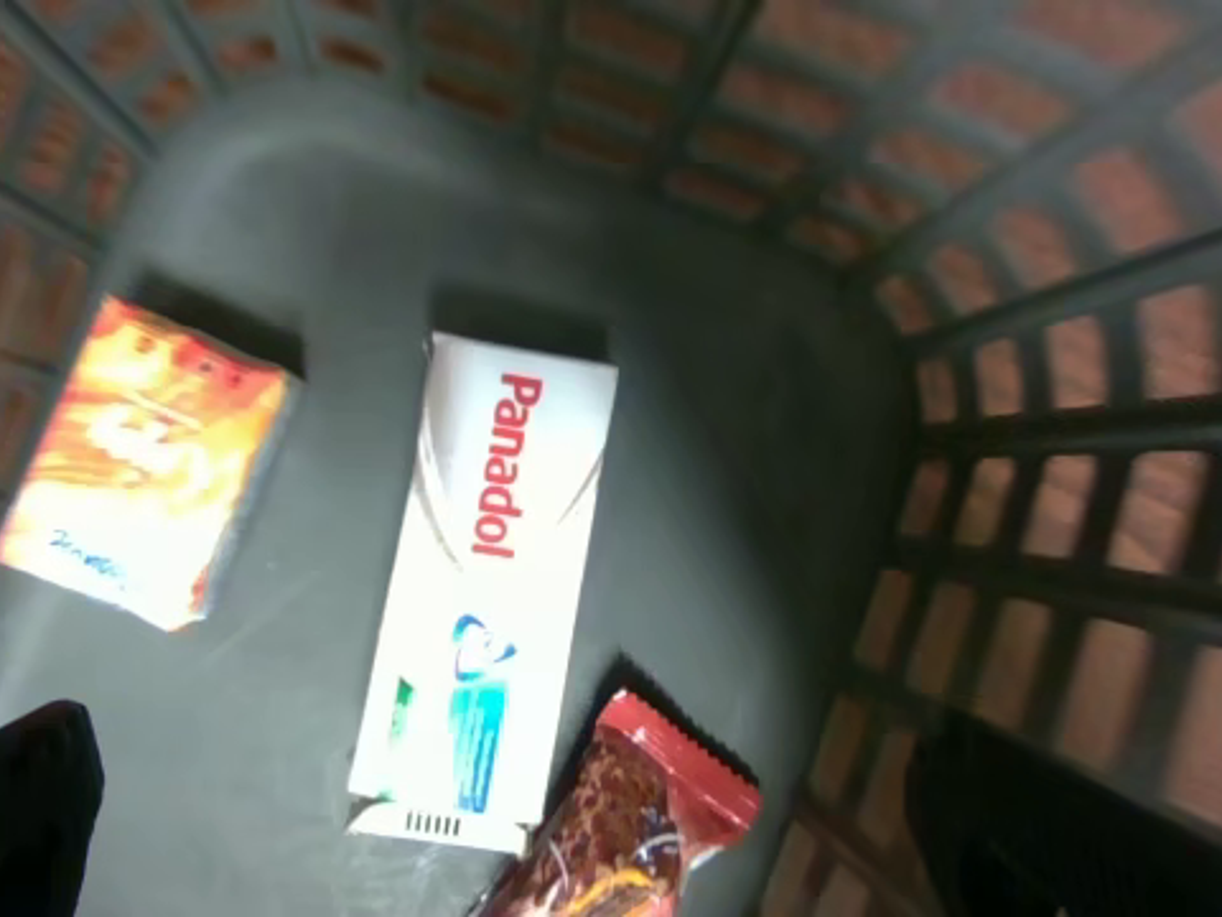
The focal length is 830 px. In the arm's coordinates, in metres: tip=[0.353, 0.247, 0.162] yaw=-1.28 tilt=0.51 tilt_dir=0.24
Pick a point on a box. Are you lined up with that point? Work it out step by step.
Box: pixel (462, 709)
Where the gripper would land: (482, 612)
Gap right in the picture ≈ -0.005 m
Gap up in the picture ≈ -0.027 m
Picture right, in the arm's axes = (cos(yaw), sin(yaw)) = (cos(-1.28), sin(-1.28)) = (0.287, -0.958)
Picture up, in the arm's axes = (-sin(yaw), cos(yaw)) = (0.958, 0.287)
Move = gap right * picture right + gap up * picture up = -0.005 * (0.287, -0.958) + (-0.027) * (0.958, 0.287) = (-0.027, -0.003) m
Target = tip + move = (0.353, 0.247) + (-0.027, -0.003) = (0.326, 0.244) m
Distance to move = sqrt((-0.027)^2 + (-0.003)^2) = 0.027 m
Lined up (within 0.02 m)? 0.027 >= 0.02, so no
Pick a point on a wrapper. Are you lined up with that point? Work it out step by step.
Wrapper: pixel (660, 806)
Where the gripper would land: (482, 612)
Gap right in the picture ≈ 0.048 m
Gap up in the picture ≈ -0.051 m
Picture right, in the arm's axes = (cos(yaw), sin(yaw)) = (cos(-1.28), sin(-1.28)) = (0.287, -0.958)
Picture up, in the arm's axes = (-sin(yaw), cos(yaw)) = (0.958, 0.287)
Move = gap right * picture right + gap up * picture up = 0.048 * (0.287, -0.958) + (-0.051) * (0.958, 0.287) = (-0.035, -0.061) m
Target = tip + move = (0.353, 0.247) + (-0.035, -0.061) = (0.318, 0.186) m
Distance to move = sqrt((-0.035)^2 + (-0.061)^2) = 0.070 m
Lined up (within 0.02 m)? 0.070 >= 0.02, so no
